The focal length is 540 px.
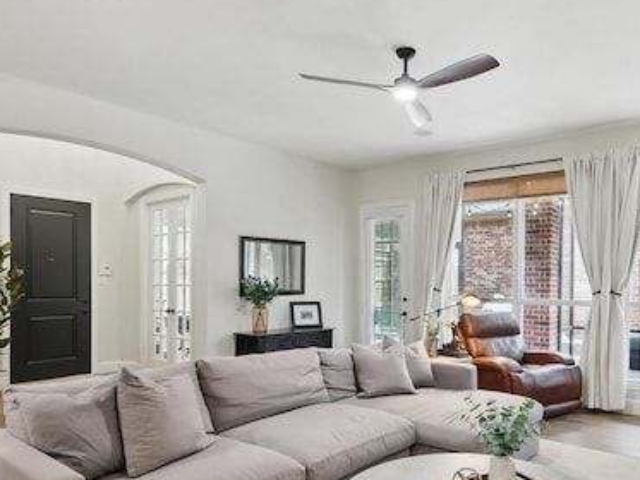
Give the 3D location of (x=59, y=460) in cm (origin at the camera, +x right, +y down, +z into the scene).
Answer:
(-107, 92, 234)

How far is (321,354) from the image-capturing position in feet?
12.6

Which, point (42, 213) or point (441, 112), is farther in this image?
point (42, 213)

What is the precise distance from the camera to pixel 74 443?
239cm

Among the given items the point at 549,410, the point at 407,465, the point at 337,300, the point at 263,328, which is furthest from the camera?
the point at 337,300

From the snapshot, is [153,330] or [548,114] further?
[153,330]

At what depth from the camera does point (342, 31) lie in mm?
3271

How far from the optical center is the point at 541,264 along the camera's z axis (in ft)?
17.7

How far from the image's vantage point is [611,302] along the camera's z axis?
15.1 feet

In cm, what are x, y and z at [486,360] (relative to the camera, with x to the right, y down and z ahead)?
(144, 105, 442)

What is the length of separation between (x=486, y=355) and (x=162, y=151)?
11.4 feet

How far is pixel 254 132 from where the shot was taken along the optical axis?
5496 millimetres

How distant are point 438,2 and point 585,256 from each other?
3.04m

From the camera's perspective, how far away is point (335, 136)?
548 centimetres

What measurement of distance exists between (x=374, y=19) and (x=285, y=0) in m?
0.50

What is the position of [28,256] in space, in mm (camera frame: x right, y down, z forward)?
(-3393, 227, 6949)

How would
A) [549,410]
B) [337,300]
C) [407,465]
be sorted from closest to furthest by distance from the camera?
[407,465] → [549,410] → [337,300]

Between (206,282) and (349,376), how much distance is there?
86.1 inches

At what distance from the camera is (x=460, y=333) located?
16.5ft

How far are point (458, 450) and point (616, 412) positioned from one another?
99.0 inches

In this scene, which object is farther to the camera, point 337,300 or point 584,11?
point 337,300

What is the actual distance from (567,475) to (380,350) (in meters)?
1.93

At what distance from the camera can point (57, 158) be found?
23.9 ft
